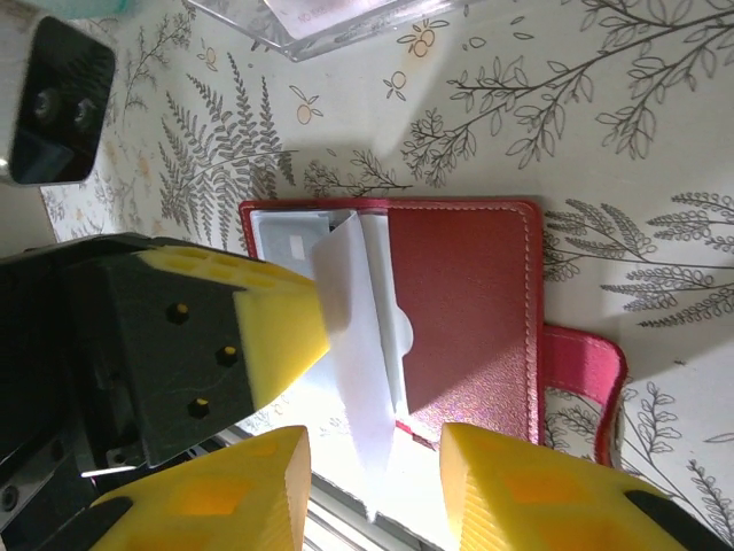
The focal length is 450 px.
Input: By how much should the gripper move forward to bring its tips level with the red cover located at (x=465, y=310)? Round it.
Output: 0.06 m
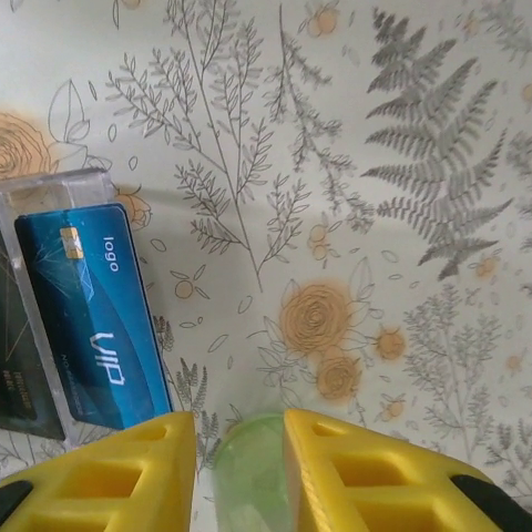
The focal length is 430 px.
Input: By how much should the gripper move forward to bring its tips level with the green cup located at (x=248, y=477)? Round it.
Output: 0.10 m
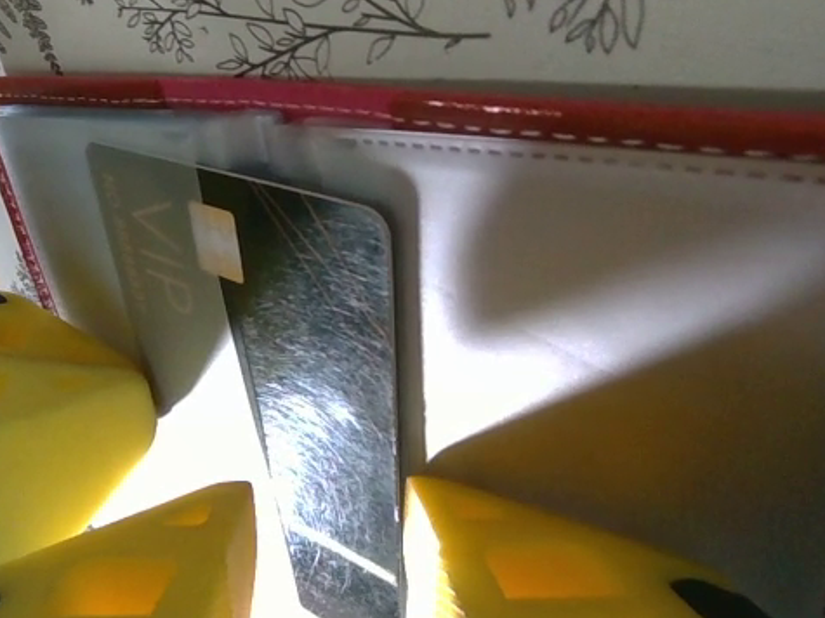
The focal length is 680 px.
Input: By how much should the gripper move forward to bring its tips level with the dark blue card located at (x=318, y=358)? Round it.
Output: 0.01 m
